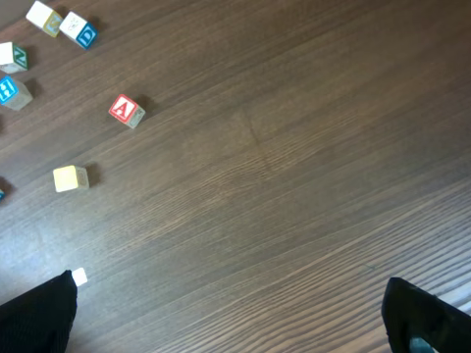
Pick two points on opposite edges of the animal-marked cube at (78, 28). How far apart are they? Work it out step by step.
Actual size: about 3.2 cm
Opposite edges: (71, 39), (85, 21)
Size in the image = sqrt((85 - 71)^2 + (39 - 21)^2) = 23 px
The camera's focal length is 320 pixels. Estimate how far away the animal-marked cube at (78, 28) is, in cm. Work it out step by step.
Depth = focal length * actual size / size in the image = 320 * 3.2 / 23 = 44.5 cm
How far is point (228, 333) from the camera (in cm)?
40.4
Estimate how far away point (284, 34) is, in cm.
44.0
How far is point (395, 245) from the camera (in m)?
0.398
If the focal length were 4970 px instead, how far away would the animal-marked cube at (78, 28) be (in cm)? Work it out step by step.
Depth = focal length * actual size / size in the image = 4970 * 3.2 / 23 = 691.5 cm
